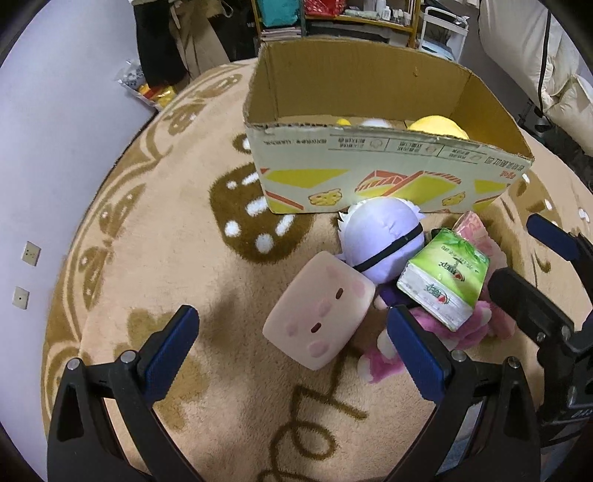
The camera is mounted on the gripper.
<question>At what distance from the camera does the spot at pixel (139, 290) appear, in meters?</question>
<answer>0.197 meters</answer>
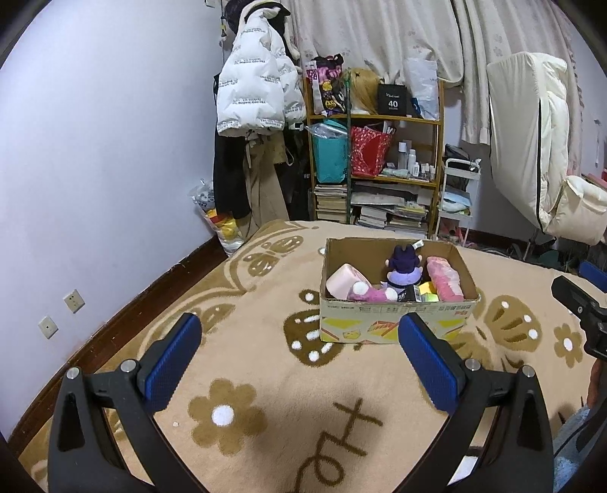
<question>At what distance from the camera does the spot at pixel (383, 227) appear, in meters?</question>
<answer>1.269 meters</answer>
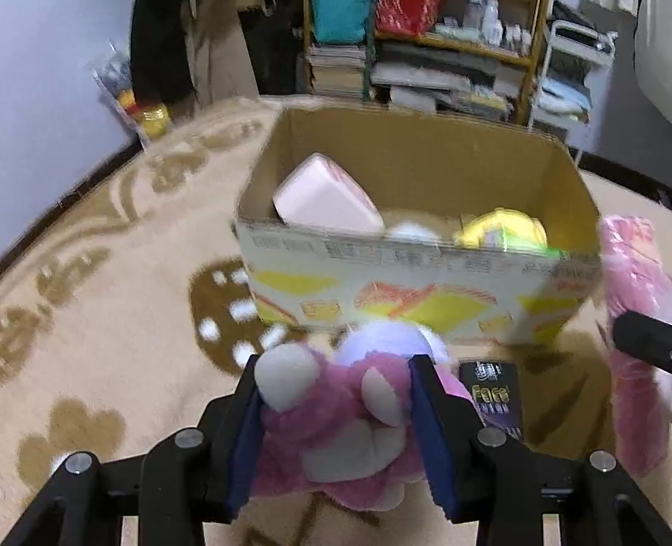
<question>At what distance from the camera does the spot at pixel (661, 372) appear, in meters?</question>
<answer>0.127 meters</answer>
